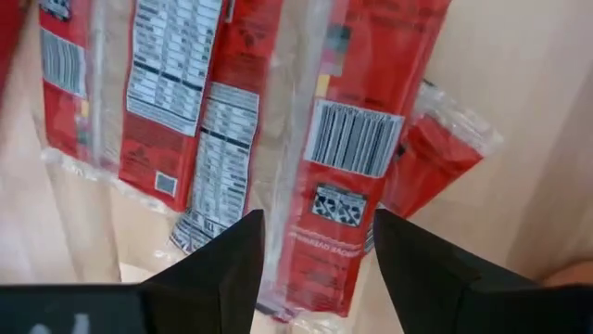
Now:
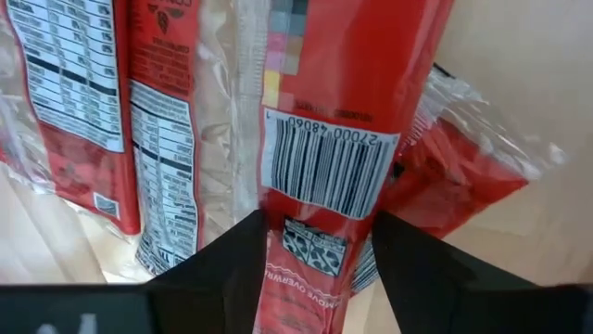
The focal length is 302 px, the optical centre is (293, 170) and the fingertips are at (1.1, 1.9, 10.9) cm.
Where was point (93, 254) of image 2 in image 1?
[114, 243]
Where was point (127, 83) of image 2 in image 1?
[209, 83]
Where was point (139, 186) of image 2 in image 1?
[198, 165]
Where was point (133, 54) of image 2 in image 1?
[220, 62]
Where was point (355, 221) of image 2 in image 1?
[373, 180]
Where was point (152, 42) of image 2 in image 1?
[237, 54]
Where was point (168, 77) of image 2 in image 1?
[245, 78]
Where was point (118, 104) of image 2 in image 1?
[201, 98]
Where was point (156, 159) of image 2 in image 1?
[223, 139]
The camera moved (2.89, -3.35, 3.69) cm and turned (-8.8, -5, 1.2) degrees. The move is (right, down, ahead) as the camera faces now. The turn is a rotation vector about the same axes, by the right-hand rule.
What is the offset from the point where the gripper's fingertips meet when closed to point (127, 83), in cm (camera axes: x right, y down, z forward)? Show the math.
Match in image 1: (209, 83)
Lens distortion: small
Without the rotation = (209, 83) rotated by (8.8, 5, -1.2) degrees = (231, 34)
Parallax in x = 231 - 127 = 104 px
Pixels from centre = 231 - 293 = -62 px
Depth = (focal length × move right - pixels from centre × move ahead) / parallax = (302 × 2.89 - (-62) × 3.69) / 104 = (872.78 - (-228.78)) / 104 = 1101.56 / 104 = 10.6 cm
Right of the camera = (x - centre x) × depth / focal length = (127 - 293) × 10.6 / 302 = -5.8 cm
Down from the camera = (y - centre y) × depth / focal length = (83 - 170) × 10.6 / 302 = -3.1 cm
Offset = (right, down, depth) - fingertips = (-5.8, -3.1, 10.6) - (1.1, 1.9, 10.9) = (-6.9, -5.0, -0.3) cm
Would the fingertips close on that exact spot? no
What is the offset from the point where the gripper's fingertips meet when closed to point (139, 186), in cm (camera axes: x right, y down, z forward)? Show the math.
Match in image 1: (198, 165)
Lens distortion: small
Without the rotation = (198, 165) rotated by (8.8, 5, -1.2) degrees = (225, 120)
Parallax in x = 225 - 139 = 86 px
Pixels from centre = 225 - 293 = -68 px
Depth = (focal length × move right - pixels from centre × move ahead) / parallax = (302 × 2.89 - (-68) × 3.69) / 86 = (872.78 - (-250.92)) / 86 = 1123.7 / 86 = 13.1 cm
Right of the camera = (x - centre x) × depth / focal length = (139 - 293) × 13.1 / 302 = -6.7 cm
Down from the camera = (y - centre y) × depth / focal length = (186 - 170) × 13.1 / 302 = 0.7 cm
Offset = (right, down, depth) - fingertips = (-6.7, 0.7, 13.1) - (1.1, 1.9, 10.9) = (-7.8, -1.2, 2.2) cm
Would the fingertips close on that exact spot? no
